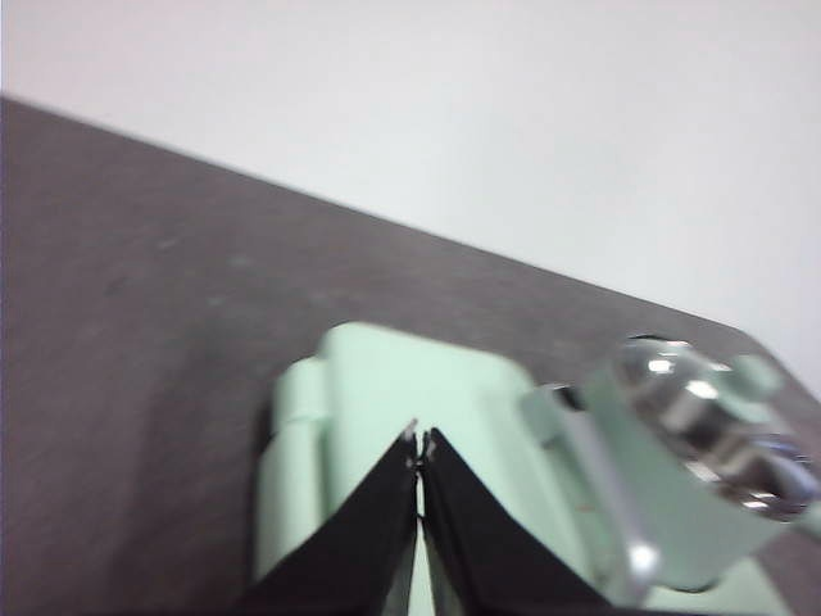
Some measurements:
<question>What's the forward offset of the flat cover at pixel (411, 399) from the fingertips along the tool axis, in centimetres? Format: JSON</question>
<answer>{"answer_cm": 21.2}</answer>
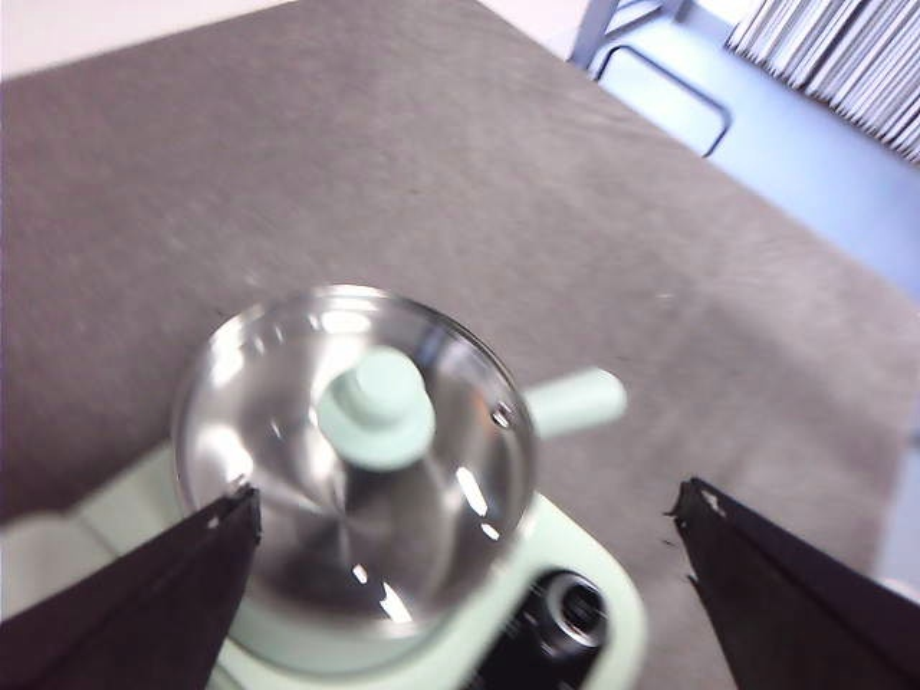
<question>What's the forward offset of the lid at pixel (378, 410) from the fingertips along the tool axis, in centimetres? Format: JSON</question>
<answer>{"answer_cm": 12.5}</answer>
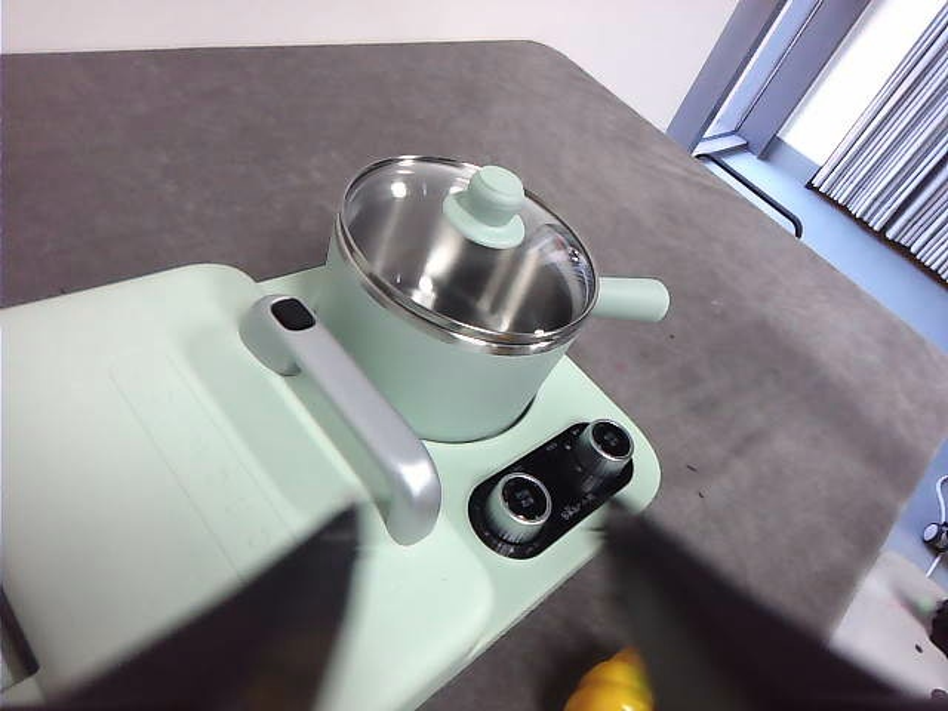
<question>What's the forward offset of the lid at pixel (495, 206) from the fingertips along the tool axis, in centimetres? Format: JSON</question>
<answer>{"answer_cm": 26.3}</answer>
